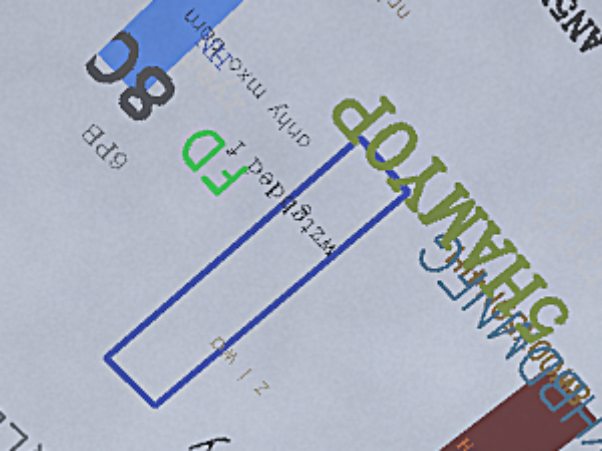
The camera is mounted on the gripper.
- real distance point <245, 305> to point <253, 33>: 4.4 cm
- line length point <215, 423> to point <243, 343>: 1.5 cm
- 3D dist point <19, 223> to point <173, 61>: 3.6 cm
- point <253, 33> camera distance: 18.4 cm
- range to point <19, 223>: 18.9 cm
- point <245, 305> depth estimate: 19.6 cm
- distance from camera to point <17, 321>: 19.3 cm
